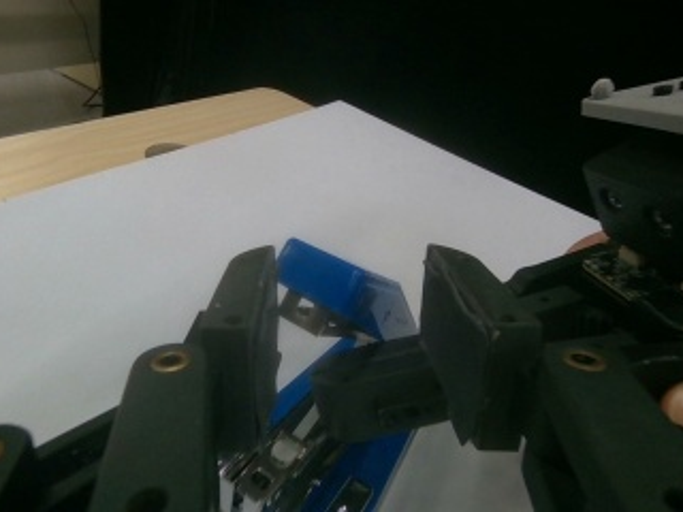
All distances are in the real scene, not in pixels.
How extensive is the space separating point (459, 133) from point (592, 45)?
21.9 cm

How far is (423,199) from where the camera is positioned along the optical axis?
41.3 cm

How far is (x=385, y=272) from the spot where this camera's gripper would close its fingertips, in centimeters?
19.3

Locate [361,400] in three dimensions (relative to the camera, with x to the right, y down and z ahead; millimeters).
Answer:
(5, 35, 113)

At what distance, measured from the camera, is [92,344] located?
191 mm

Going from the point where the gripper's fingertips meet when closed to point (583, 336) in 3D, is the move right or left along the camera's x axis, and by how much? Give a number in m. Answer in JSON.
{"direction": "right", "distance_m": 0.076}

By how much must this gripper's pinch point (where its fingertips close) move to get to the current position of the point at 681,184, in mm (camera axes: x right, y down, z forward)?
(82, -25, 4)

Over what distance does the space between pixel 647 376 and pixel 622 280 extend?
38mm

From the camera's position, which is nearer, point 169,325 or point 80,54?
point 169,325

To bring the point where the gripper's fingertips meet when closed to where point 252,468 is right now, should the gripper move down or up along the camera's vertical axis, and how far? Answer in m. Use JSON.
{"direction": "down", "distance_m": 0.049}

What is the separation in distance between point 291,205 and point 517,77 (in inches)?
22.29

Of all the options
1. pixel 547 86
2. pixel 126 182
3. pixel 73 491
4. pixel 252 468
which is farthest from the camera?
pixel 547 86

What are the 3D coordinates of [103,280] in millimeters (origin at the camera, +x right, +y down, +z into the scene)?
(-118, 12, 222)

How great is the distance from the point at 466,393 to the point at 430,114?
0.815m

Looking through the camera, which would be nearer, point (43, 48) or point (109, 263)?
point (109, 263)

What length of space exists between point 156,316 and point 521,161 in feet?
2.316

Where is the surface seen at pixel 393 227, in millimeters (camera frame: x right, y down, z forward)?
(39, -22, 355)

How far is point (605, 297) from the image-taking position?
149mm

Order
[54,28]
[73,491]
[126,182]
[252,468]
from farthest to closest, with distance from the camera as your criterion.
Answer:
[54,28] → [126,182] → [252,468] → [73,491]

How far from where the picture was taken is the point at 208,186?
1.041 ft

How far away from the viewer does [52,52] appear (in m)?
1.323

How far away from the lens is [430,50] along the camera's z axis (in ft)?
2.618

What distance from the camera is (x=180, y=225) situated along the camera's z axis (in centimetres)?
27.5

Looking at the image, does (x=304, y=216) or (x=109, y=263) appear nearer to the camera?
(x=109, y=263)

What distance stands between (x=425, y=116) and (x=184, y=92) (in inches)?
25.51

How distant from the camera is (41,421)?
160 millimetres

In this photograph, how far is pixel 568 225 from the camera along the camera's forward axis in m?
0.470
